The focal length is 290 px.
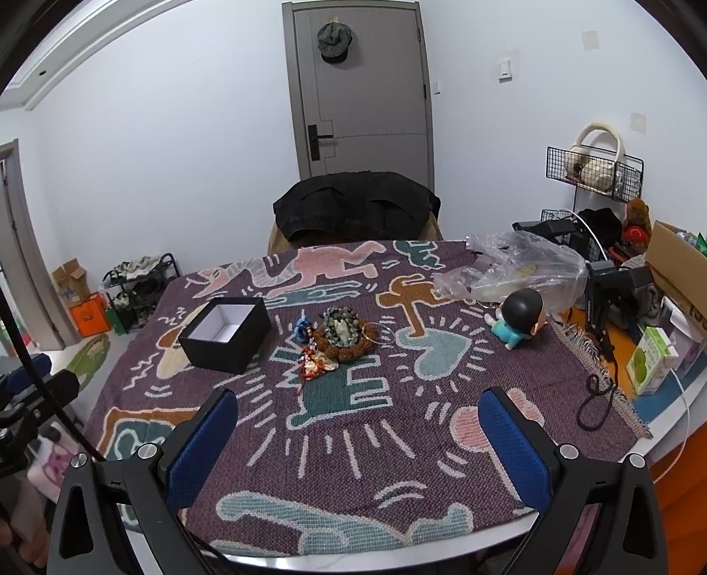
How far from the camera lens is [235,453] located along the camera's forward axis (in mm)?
264

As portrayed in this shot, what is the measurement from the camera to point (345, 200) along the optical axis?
840mm

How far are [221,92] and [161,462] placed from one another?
1.998 m

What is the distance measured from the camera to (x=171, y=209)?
1.665 meters

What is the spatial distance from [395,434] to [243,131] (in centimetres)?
184.9

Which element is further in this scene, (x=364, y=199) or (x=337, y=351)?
(x=364, y=199)

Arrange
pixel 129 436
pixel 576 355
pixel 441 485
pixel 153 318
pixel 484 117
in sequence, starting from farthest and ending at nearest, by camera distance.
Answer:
1. pixel 484 117
2. pixel 153 318
3. pixel 576 355
4. pixel 129 436
5. pixel 441 485

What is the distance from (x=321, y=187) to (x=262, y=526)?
0.843 meters

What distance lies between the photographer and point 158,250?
5.810 ft

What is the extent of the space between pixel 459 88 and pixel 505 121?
0.457 metres

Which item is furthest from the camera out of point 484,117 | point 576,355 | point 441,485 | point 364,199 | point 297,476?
point 484,117

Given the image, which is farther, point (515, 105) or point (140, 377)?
point (515, 105)

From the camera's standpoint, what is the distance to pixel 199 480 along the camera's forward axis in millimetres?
67

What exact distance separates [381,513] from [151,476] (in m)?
0.230

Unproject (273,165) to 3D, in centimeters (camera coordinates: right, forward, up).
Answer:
(-50.7, 167.1, 78.6)

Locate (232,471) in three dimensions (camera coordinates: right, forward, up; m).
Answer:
(-0.132, 0.243, -0.195)

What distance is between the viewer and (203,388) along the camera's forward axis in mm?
356

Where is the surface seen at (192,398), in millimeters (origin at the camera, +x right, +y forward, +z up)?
(-228, 338, -152)

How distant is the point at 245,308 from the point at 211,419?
0.398m

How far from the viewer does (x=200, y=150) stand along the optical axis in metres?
1.525

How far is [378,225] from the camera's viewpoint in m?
0.809

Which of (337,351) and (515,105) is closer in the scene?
(337,351)

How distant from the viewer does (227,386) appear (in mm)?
358
